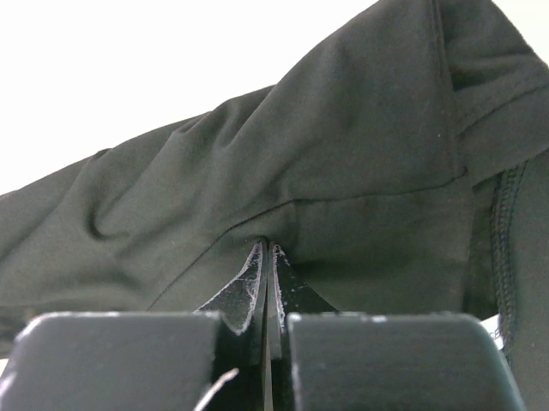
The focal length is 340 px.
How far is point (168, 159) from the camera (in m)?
0.154
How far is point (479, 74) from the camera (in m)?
0.125
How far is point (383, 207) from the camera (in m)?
0.139
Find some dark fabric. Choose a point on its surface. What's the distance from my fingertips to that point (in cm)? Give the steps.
Where the fingertips would meet: at (268, 253), depth ≈ 14.9 cm
Dark fabric: at (363, 162), depth ≈ 13.4 cm
Ahead = object depth - fingertip depth = 13.4 - 14.9 = -1.5 cm
Right of the fingertips ≈ 3.8 cm
Down from the fingertips ≈ -3.8 cm
Total distance = √(ahead² + right² + down²) = √((-1.5)² + 3.8² + (-3.8)²) = 5.6 cm
